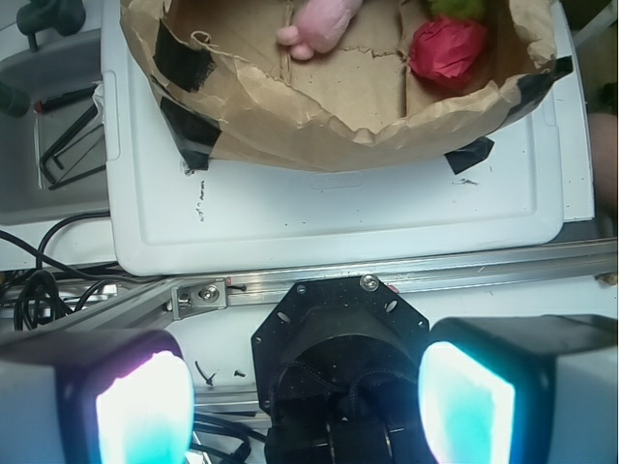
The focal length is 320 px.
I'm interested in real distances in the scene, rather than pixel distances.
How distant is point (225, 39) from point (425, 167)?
0.695ft

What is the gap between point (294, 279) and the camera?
288mm

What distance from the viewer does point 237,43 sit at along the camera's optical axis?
10.98 inches

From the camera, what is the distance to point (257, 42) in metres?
0.281

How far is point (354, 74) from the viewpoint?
275 millimetres

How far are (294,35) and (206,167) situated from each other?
0.137 m

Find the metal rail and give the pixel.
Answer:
(387, 280)

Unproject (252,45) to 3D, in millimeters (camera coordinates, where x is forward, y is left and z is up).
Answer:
(280, 37, 172)

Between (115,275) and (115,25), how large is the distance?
0.241 meters

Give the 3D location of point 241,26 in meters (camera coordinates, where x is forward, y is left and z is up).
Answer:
(0.280, 0.048, 0.191)

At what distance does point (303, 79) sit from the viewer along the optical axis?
0.908 feet

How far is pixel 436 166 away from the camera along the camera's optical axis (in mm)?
281

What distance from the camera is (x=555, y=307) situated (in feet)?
0.956

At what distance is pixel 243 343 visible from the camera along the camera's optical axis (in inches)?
12.02

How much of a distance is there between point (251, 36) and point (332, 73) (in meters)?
0.082
